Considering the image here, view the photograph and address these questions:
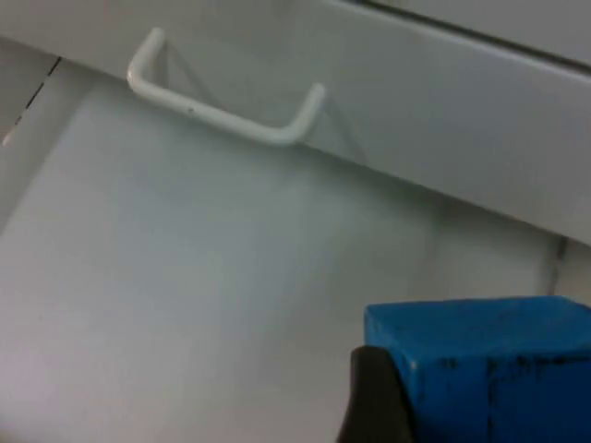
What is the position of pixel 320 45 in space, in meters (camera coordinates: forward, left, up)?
(0.190, -0.009, 0.065)

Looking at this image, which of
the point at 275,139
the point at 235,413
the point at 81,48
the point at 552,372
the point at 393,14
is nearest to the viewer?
the point at 552,372

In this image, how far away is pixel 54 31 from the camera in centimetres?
24.2

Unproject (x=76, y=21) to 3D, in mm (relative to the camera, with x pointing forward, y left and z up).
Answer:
(231, 89, 88)

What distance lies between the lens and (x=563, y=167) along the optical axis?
196mm

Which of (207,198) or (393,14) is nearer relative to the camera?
(393,14)

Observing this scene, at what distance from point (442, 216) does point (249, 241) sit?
0.352 ft

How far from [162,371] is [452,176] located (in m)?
0.171

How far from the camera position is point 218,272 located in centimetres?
31.3

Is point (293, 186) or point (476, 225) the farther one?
point (293, 186)

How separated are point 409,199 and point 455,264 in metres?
0.042

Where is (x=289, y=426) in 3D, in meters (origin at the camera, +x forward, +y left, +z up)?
(0.273, 0.002, -0.092)

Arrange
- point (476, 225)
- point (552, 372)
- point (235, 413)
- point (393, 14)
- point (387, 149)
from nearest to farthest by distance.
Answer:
point (552, 372) < point (393, 14) < point (387, 149) < point (235, 413) < point (476, 225)

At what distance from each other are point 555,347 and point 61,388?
25.1cm

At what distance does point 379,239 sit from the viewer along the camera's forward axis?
1.007 feet

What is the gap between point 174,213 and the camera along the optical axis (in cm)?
33.0

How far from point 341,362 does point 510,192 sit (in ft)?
0.405

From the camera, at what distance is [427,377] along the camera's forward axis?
9.6 cm

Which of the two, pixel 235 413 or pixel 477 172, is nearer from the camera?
pixel 477 172

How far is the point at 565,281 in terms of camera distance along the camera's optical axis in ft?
0.896

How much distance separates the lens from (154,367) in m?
0.287

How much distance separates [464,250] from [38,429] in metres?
0.229

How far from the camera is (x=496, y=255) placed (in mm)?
291
